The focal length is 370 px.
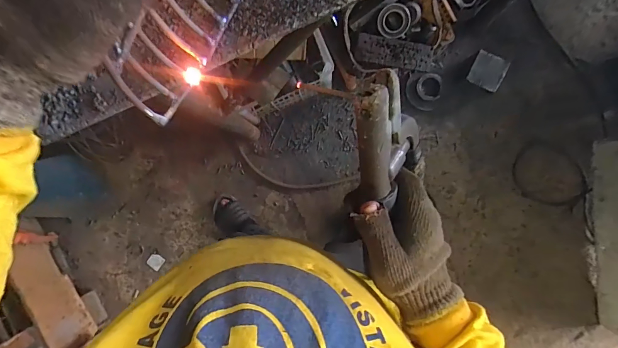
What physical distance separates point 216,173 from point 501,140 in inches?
37.21

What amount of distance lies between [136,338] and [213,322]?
0.176 feet

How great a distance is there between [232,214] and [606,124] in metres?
1.208

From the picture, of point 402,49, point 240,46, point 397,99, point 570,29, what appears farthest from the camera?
point 570,29

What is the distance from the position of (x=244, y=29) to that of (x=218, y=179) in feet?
3.188

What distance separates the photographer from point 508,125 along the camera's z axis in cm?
118.2

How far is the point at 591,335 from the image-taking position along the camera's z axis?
1.216 m

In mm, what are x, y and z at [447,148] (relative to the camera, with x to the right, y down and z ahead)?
(452, -83, 1205)

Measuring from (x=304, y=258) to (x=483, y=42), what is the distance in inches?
42.94

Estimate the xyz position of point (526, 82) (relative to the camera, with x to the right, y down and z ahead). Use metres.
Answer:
(0.679, -0.285, 1.159)

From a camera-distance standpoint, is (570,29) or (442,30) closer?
(442,30)

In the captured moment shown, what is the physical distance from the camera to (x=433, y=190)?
1235 mm

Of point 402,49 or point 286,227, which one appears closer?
point 402,49

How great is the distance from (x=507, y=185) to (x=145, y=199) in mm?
1212

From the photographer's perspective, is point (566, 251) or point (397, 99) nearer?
point (397, 99)

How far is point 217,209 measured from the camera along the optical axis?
1.224m

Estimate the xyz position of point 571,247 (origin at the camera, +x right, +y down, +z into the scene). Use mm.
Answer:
(838, 234, 1193)

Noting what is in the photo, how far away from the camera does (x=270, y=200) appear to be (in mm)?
1246

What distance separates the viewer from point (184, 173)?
4.160ft

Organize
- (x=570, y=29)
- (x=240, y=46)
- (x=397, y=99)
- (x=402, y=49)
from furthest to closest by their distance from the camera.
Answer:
1. (x=570, y=29)
2. (x=402, y=49)
3. (x=240, y=46)
4. (x=397, y=99)

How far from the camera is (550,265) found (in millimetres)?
1200

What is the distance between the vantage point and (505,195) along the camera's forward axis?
119.9cm

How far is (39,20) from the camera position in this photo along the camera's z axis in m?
0.158
